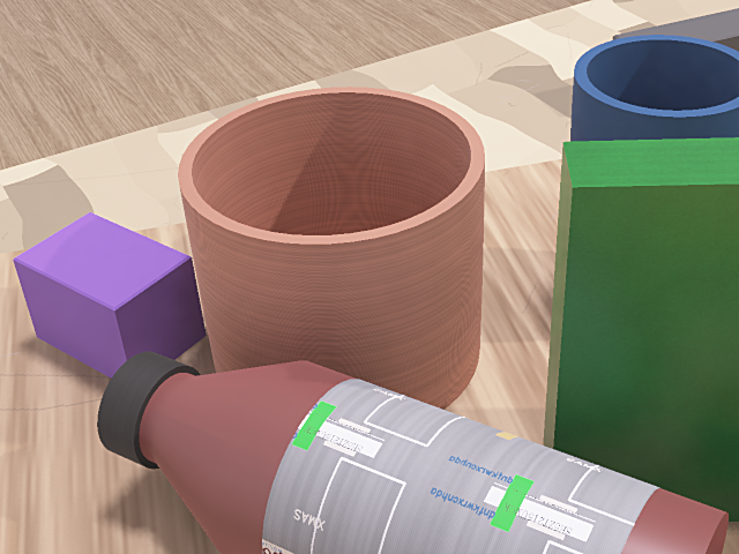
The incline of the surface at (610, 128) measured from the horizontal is 90 degrees.
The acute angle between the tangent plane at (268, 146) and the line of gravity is 0 degrees.
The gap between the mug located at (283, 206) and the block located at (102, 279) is 0.4 cm.
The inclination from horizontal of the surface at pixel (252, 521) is 71 degrees.
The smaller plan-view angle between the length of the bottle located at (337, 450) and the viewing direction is 57 degrees.
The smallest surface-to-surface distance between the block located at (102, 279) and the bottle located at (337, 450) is 2.8 cm.
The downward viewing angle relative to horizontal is 37 degrees.
